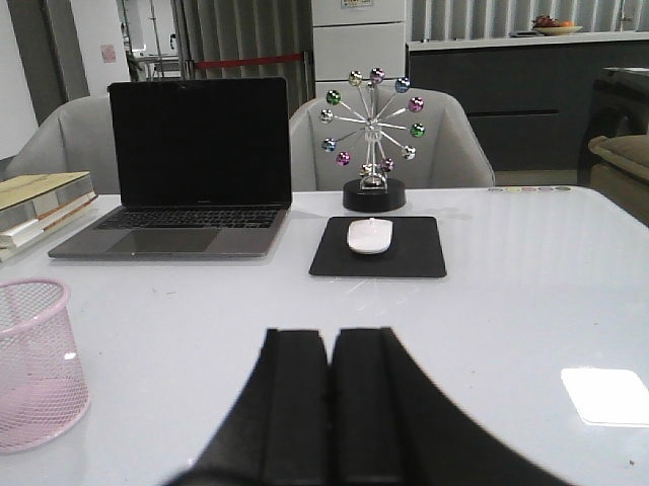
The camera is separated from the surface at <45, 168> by 46 in.
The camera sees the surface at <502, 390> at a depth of 16 in.
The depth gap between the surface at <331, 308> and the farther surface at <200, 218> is 10 in.
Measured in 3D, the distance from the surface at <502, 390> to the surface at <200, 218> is 21 in.
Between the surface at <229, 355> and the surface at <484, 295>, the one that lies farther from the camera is the surface at <484, 295>.
